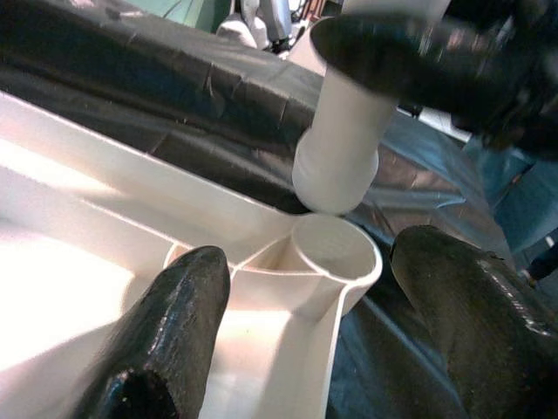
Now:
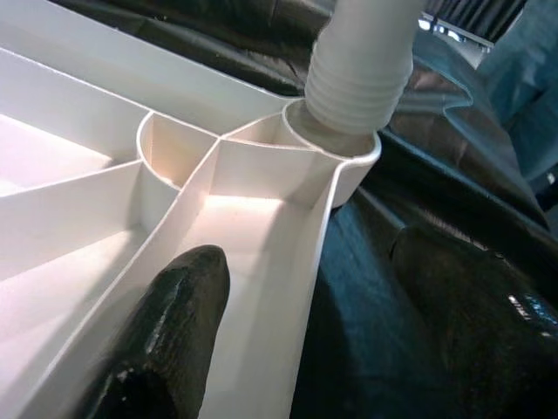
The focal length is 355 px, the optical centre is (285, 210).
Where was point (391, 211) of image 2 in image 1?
[391, 320]
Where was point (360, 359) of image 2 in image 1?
out of view
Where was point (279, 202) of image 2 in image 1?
[287, 315]
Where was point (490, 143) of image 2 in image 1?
[482, 239]
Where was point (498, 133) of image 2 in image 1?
[490, 228]
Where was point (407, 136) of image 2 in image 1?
hidden
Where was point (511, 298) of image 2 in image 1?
on the gripper
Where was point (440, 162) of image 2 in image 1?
hidden
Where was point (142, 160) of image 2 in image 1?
hidden
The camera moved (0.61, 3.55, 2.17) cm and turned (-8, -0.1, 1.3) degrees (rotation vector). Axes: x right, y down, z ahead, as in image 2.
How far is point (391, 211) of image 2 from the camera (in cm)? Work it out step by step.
Match in image 1: (391, 320)
Lens distortion: small
Without the rotation = (391, 320) rotated by (8, 0.1, -1.3) degrees = (390, 265)
Shift in y = 265 - 211 = 54 px
Pixels from centre = 265 - 210 = 55 px
Depth = (focal length * move down - pixels from centre * move ahead) / shift = (355 * 3.55 - 55 * 2.17) / 54 = (1260.25 - 119.35) / 54 = 1140.9 / 54 = 21.1 cm
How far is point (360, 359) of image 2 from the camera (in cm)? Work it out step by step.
Match in image 1: out of view, so can't triangulate
Depth: about 13.7 cm
